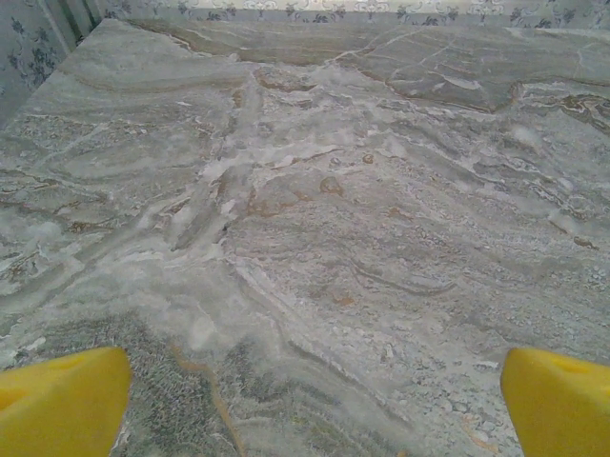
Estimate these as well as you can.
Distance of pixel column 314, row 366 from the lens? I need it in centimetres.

About 15.7 cm

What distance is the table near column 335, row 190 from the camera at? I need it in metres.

About 0.220 m

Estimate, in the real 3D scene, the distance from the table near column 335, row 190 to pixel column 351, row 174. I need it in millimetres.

About 17 mm

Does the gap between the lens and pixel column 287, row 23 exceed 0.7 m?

No

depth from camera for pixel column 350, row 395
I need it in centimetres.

About 15.0 cm

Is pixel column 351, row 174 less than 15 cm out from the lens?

No

